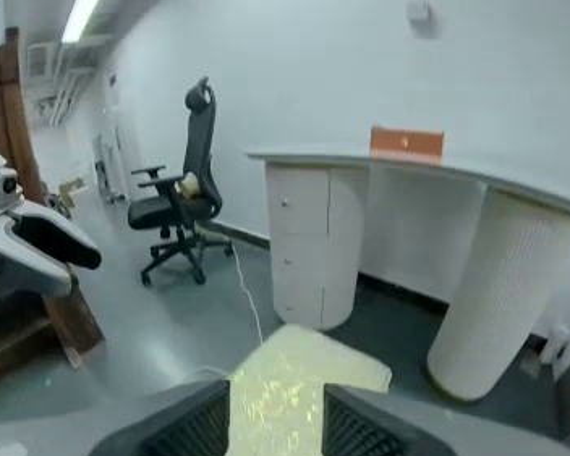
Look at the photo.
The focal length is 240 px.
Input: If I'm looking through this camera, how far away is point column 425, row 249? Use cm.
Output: Its depth is about 110.0 centimetres.
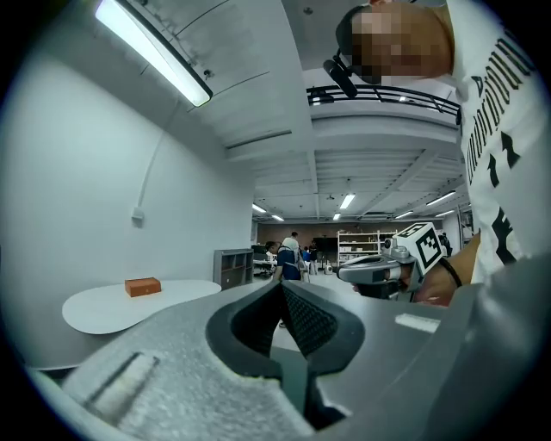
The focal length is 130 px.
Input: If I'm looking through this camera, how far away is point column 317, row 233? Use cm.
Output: Its depth is about 522.3 centimetres.
